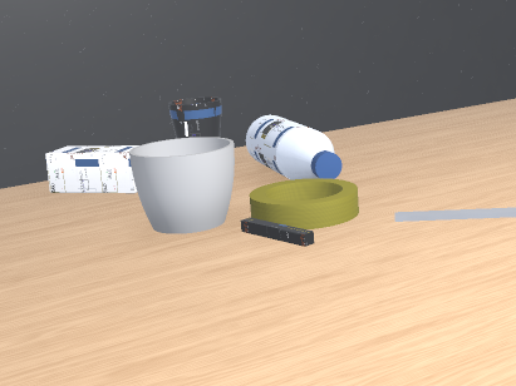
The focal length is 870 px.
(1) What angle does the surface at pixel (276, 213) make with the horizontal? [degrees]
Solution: 90°.
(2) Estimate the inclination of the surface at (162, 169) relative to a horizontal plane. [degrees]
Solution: 87°.
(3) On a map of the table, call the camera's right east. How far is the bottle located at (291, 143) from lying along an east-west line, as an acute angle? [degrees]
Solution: 73°.
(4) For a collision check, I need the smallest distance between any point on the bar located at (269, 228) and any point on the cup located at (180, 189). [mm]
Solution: 28 mm.
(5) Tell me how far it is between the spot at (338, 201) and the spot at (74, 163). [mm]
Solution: 359 mm.
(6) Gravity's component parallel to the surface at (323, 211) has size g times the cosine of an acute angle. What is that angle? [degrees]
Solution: 0°.
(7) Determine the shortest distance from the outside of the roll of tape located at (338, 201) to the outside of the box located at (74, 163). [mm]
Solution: 187 mm.
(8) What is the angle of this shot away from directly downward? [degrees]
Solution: 77°.
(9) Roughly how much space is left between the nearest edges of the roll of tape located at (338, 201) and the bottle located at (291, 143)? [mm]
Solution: 14 mm.
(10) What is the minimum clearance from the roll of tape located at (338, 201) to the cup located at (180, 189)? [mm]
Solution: 17 mm.
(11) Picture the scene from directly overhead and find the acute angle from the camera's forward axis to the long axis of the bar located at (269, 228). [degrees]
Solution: 40°.
